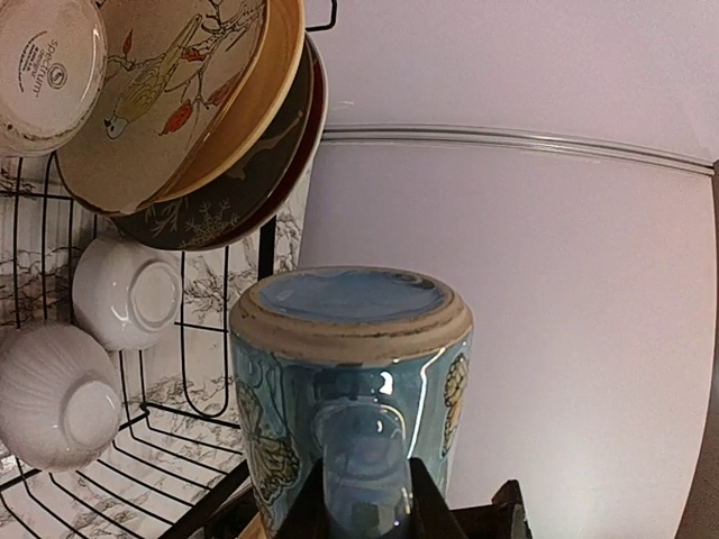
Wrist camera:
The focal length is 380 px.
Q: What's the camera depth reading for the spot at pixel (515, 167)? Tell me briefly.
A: I'd say 738 millimetres.
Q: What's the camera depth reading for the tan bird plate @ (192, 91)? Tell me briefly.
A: I'd say 195 millimetres.
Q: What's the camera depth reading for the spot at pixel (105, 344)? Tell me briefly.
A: I'd say 259 millimetres.
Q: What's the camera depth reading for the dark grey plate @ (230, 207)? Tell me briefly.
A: I'd say 245 millimetres.
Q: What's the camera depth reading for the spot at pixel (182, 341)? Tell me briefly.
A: I'd say 424 millimetres.
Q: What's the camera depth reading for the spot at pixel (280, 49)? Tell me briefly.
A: I'd say 189 millimetres.
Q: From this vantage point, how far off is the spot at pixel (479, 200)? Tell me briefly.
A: It's 746 millimetres away.
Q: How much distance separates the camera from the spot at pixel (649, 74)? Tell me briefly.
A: 426 millimetres from the camera.
